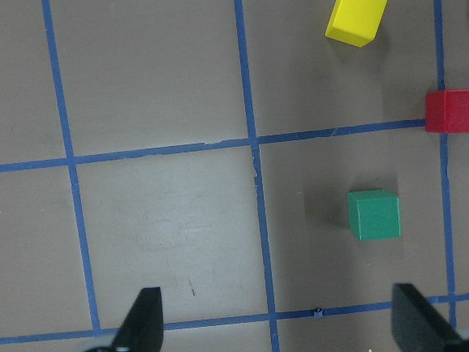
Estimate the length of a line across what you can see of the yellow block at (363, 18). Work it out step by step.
Real size ≈ 5.3 cm
Endpoints: (334, 8), (379, 24)
Apparent size = √((379 − 334)² + (24 − 8)²) = 48 px
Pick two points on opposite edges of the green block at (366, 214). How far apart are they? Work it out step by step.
Real size ≈ 5.7 cm
Endpoints: (349, 216), (398, 212)
Apparent size = √((398 − 349)² + (216 − 212)²) = 49 px
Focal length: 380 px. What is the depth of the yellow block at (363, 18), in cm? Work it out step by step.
Depth = focal length × real size / apparent size = 380 × 5.3 / 48 = 42.0 cm
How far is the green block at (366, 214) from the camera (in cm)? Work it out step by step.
Depth = focal length × real size / apparent size = 380 × 5.7 / 49 = 44.2 cm
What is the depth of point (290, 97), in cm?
47.3
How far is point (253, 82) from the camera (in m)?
0.471
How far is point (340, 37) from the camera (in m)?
0.444
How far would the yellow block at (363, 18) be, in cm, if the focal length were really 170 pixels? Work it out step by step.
Depth = focal length × real size / apparent size = 170 × 5.3 / 48 = 18.8 cm
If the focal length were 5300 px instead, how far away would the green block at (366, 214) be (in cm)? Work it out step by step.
Depth = focal length × real size / apparent size = 5300 × 5.7 / 49 = 616.5 cm
